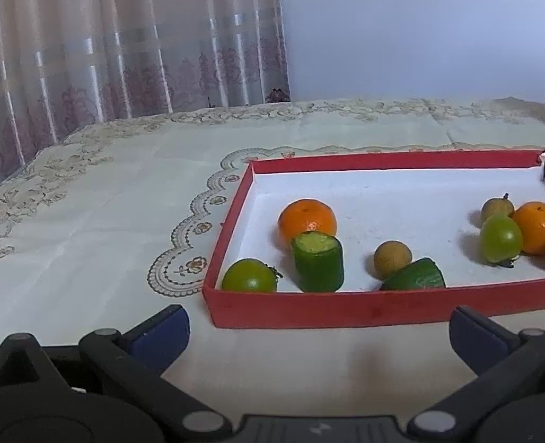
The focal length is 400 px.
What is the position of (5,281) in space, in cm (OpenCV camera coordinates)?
(-25.6, 5.7, 31.0)

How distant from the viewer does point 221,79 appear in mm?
1194

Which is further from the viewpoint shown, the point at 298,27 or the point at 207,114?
the point at 298,27

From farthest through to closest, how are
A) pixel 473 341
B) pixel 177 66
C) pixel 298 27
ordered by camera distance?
pixel 298 27 > pixel 177 66 > pixel 473 341

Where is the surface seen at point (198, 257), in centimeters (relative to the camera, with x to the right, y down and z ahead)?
(-6.0, 2.8, 31.5)

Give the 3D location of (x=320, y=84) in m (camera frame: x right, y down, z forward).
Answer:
(0.157, -0.469, 1.295)

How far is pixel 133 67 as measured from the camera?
939 millimetres

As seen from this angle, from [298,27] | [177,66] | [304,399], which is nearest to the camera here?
[304,399]

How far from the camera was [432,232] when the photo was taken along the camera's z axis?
0.986 ft

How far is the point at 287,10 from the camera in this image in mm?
1217

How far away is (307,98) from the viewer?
1345 mm

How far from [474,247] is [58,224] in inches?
16.04

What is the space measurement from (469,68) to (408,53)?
0.195m

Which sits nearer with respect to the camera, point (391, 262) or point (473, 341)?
point (473, 341)

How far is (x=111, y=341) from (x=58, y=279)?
10.03 inches

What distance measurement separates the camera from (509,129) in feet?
1.596

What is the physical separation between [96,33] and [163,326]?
89.0 cm

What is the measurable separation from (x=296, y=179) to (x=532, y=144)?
333 millimetres

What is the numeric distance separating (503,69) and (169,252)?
1076 millimetres

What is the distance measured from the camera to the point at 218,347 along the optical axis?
230 millimetres

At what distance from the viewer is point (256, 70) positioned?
4.182 feet

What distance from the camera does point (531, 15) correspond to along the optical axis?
81.4cm

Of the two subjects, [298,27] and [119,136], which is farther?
[298,27]
